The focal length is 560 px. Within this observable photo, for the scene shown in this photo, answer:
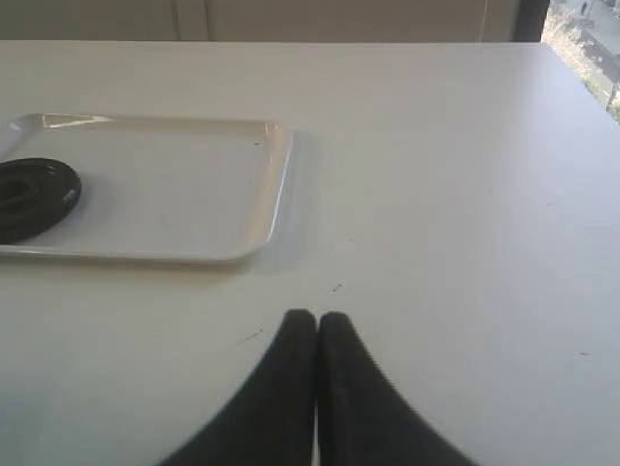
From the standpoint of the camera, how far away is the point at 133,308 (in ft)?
1.110

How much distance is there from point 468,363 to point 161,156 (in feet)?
1.006

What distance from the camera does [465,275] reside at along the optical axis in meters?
0.352

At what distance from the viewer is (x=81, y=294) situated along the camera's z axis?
349mm

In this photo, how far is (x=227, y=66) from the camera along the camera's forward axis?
63.5cm

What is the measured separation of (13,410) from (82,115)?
32.3cm

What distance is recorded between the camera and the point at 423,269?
0.356 meters

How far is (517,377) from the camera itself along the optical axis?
29.1cm

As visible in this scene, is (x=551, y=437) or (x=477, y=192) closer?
(x=551, y=437)

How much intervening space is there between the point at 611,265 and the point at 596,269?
0.011 m

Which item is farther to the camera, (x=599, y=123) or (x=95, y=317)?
(x=599, y=123)

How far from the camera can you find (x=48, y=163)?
17.28 inches

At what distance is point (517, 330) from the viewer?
0.315m

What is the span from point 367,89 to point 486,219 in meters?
0.236

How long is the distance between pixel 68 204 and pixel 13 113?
20.8 cm

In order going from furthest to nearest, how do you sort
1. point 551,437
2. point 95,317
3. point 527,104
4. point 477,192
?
point 527,104
point 477,192
point 95,317
point 551,437

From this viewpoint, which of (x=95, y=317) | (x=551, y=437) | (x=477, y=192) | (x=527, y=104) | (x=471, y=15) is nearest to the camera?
(x=551, y=437)

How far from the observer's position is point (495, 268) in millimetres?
355

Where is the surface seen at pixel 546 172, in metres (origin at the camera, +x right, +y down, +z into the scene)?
(0.186, -0.048, 0.442)

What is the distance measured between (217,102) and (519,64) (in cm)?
33.6

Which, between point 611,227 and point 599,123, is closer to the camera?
point 611,227

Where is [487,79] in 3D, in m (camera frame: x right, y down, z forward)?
(0.188, -0.162, 0.588)

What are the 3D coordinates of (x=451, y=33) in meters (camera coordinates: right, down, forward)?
(0.200, -0.282, 0.786)
